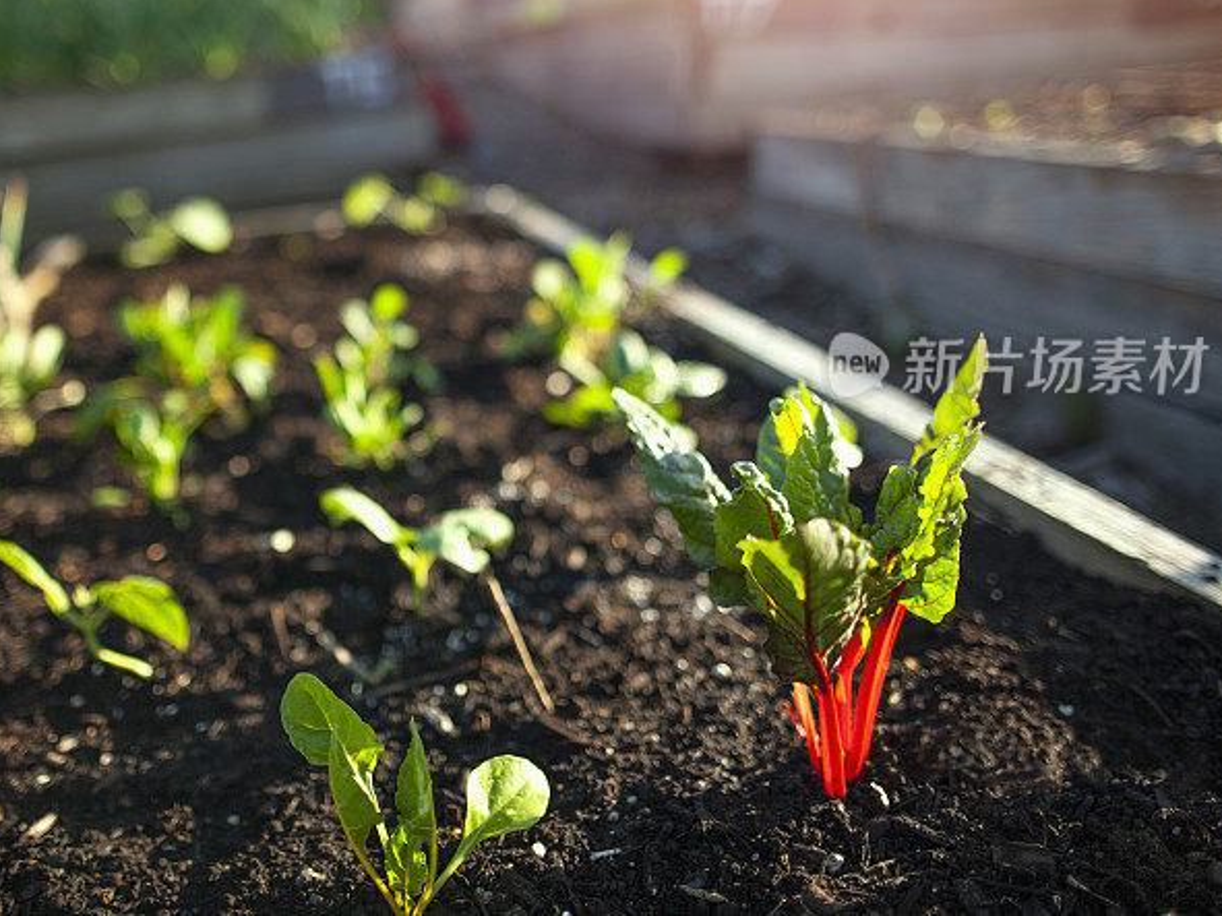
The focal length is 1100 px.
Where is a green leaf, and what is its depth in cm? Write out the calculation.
Position in the image: (677, 476)
Edges: (619, 389), (716, 565)
Apparent size = sqrt((716 - 619)^2 + (565 - 389)^2) = 201 px
Physical size ≈ 8.5 cm
Depth = focal length * physical size / apparent size = 1100 * 8.5 / 201 = 46.5 cm
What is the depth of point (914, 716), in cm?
53.5
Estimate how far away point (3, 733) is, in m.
0.574
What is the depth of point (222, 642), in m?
0.645
